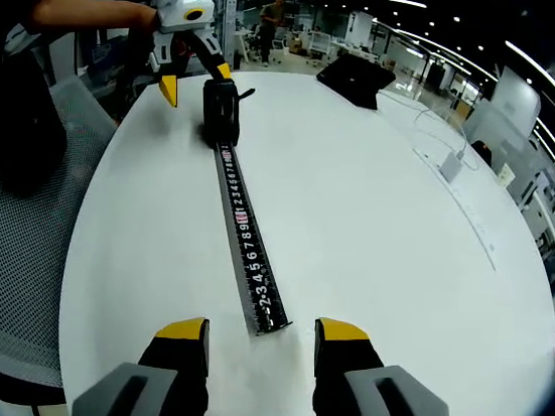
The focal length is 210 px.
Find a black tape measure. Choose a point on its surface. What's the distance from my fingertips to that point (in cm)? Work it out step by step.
Where the fingertips would meet: pixel (268, 311), depth ≈ 12.5 cm
Black tape measure: pixel (263, 301), depth ≈ 14.8 cm
Forward = object depth - fingertip depth = 14.8 - 12.5 = 2.3 cm
Right of the fingertips ≈ -0.3 cm
Down from the fingertips ≈ 0.3 cm
Straight-line distance = √(forward² + right² + down²) = √(2.3² + (-0.3)² + 0.3²) = 2.3 cm
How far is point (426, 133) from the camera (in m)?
0.44
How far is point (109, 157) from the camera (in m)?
0.26
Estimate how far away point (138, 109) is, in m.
0.37
